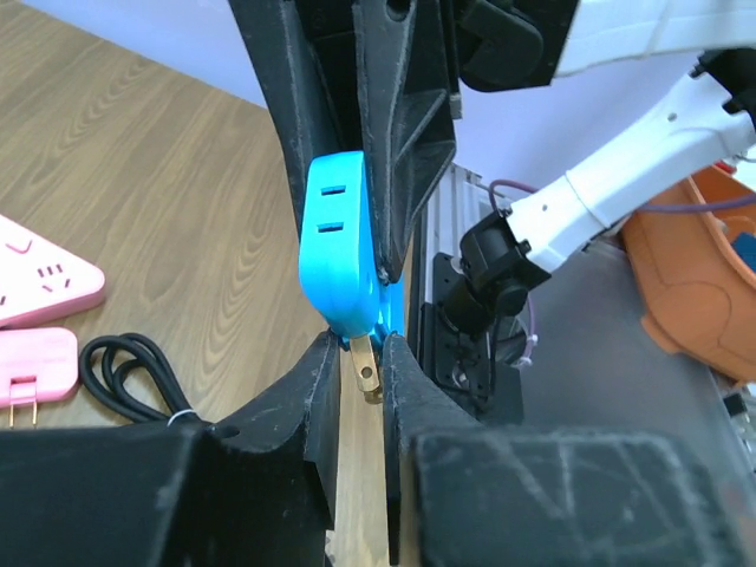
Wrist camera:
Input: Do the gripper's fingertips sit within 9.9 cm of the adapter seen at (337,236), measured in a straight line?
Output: yes
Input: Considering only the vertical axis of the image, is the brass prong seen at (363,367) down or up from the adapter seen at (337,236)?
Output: down
